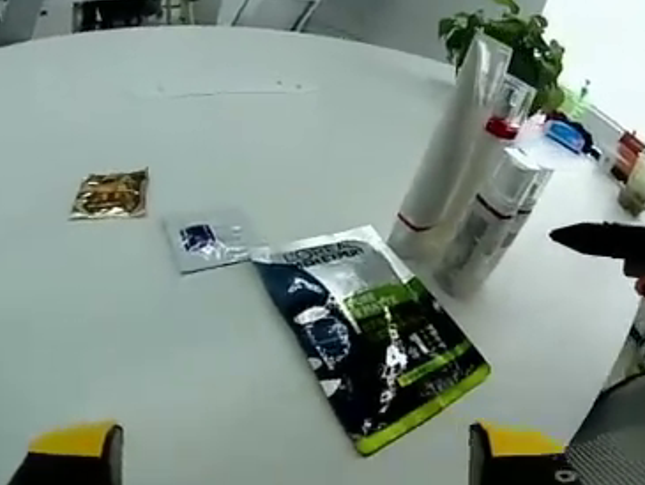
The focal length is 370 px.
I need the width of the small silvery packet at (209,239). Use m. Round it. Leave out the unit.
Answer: 0.06
